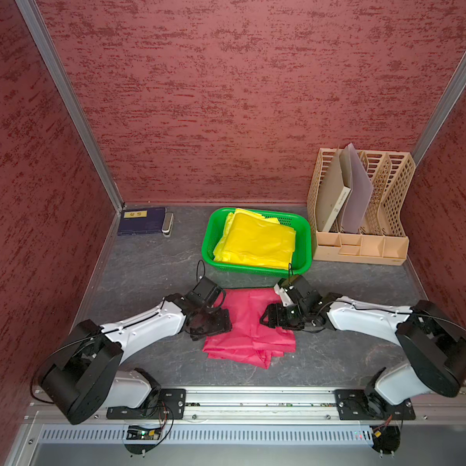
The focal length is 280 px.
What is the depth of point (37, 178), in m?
0.77
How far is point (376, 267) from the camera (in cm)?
103.9
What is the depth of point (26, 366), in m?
0.74
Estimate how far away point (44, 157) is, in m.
0.80
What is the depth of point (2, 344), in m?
0.66
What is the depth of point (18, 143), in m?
0.71
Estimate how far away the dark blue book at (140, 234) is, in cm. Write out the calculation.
Endpoints: (117, 235), (162, 232)
Real span ≈ 18.1 cm
Apparent span = √((162 − 117)² + (235 − 232)²) = 45 px
Distance from the camera = focal length × real span / apparent span = 280 × 18.1 / 45 = 112.6 cm
